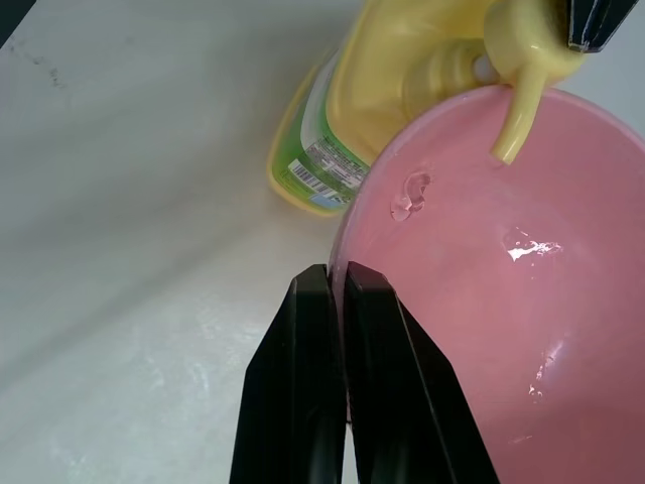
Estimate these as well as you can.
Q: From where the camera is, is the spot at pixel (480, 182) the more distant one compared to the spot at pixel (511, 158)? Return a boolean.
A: True
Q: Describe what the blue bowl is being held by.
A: The bowl is pink, not blue; black gripper jaws are at its rim.
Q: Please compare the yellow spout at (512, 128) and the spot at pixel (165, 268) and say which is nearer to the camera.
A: The yellow spout at (512, 128) is nearer the lens.
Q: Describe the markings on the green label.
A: The label has a black-and-white barcode and a block of small print.
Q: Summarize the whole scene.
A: Black gripper jaws straddle the rim of a pink bowl on a pale, smudged surface. A yellow pump bottle stands beside the bowl with its nozzle reaching over the rim, and there are clear, shiny wet-looking spots inside the bowl.
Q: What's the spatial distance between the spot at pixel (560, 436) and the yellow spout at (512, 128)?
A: Straight line: 11.5 cm.
